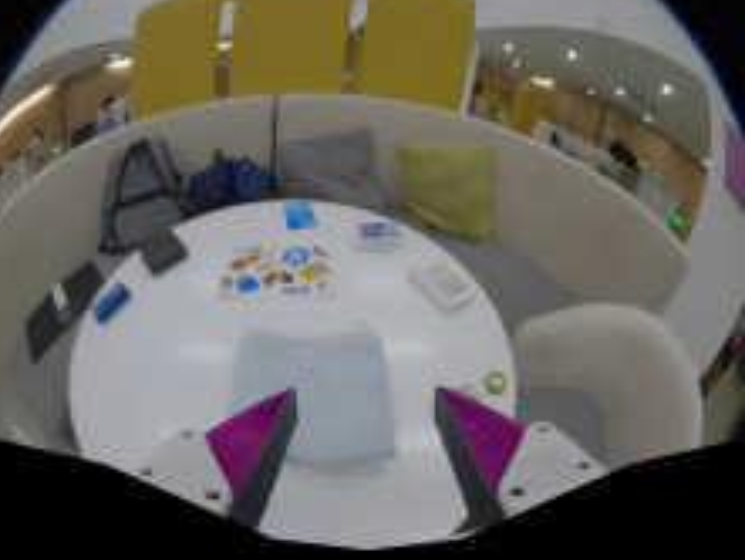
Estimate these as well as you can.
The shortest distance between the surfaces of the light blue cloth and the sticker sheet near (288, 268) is 9.3 centimeters.
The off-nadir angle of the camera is 49 deg.
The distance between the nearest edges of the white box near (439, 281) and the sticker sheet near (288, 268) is 13.8 centimeters.
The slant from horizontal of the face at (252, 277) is 2 deg.
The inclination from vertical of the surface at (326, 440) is 86 deg.
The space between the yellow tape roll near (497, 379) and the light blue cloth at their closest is 15.1 centimeters.
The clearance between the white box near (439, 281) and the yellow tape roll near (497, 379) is 13.3 centimeters.
